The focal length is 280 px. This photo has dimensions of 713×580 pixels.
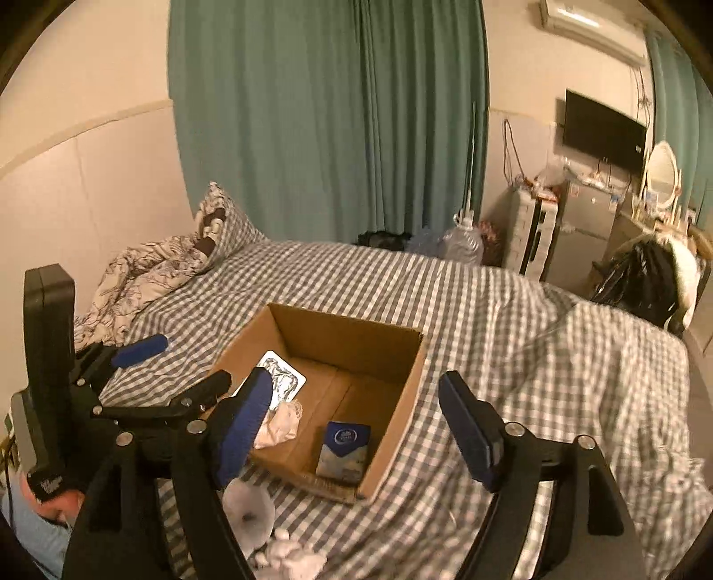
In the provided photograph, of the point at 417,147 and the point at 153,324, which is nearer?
the point at 153,324

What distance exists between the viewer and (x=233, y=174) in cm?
96.6

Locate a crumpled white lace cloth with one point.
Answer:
[280,424]

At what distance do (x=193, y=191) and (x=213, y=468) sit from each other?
961 mm

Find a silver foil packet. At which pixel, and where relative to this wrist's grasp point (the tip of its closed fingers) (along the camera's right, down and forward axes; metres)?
[281, 383], offset (-0.107, 0.081, 0.236)

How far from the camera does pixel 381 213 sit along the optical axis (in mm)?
2312

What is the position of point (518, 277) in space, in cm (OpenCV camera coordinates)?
(34.4, -4.6, 51.3)

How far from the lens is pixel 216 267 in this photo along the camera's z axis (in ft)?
2.01

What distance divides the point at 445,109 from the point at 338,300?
1.94 meters

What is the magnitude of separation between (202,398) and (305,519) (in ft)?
0.70

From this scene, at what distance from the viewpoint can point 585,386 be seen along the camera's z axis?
24.8 cm

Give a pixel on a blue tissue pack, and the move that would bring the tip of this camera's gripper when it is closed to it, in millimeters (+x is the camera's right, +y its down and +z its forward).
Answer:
(343,453), offset (-16, 141, 153)

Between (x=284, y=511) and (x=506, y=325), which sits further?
(x=506, y=325)

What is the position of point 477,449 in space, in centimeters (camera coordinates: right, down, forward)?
(4.1, 5.0, 7.6)

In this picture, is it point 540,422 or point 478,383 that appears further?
point 478,383

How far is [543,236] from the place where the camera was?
4.562 ft

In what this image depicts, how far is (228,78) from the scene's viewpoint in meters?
0.73

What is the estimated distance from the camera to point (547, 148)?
1.39m

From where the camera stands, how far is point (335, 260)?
0.63m

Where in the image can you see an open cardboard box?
[401, 384]

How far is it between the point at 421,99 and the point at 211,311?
6.723 ft
